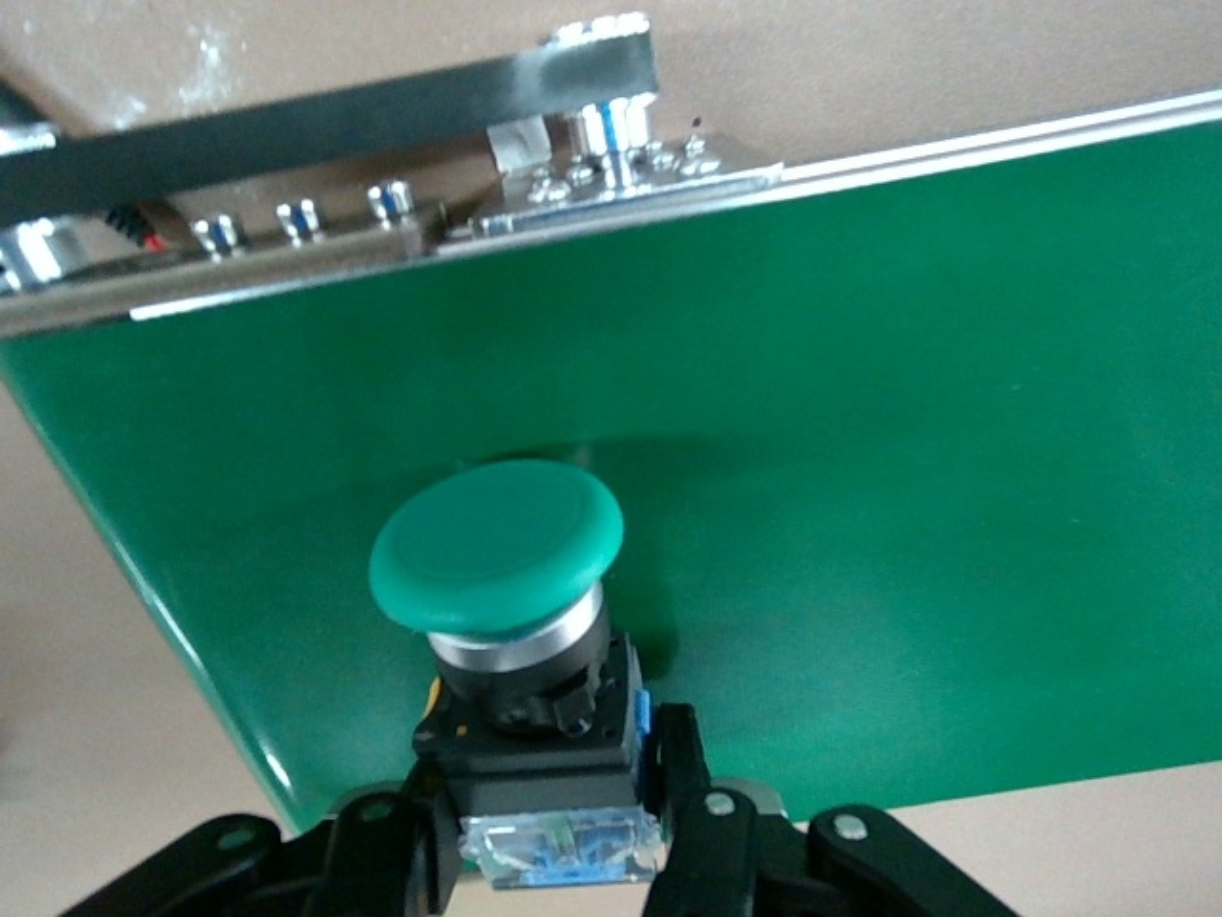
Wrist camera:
Query: Does the green-capped button at <493, 549> stretch wider than 9 centimetres? Yes or no?
Result: no
